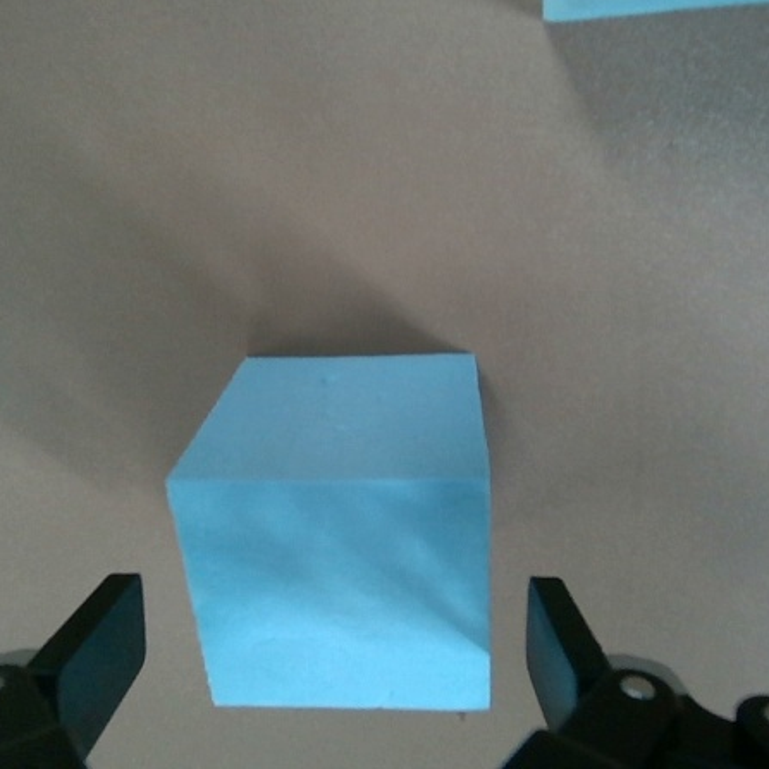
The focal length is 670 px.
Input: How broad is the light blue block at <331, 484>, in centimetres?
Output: roughly 5.7 cm
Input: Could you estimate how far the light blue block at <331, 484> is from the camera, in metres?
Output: Depth: 0.118 m.
